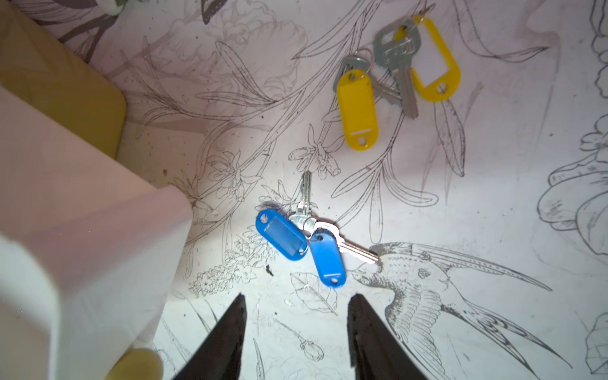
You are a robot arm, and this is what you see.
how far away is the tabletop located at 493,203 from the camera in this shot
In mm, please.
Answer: 135mm
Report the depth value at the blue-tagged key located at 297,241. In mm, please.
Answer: 173mm
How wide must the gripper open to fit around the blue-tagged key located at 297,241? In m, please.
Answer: 0.024m
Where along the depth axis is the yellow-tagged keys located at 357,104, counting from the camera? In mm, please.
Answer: 141mm
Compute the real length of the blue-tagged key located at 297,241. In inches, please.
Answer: 1.9in
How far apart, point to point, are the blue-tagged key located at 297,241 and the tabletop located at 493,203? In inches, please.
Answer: 5.3in
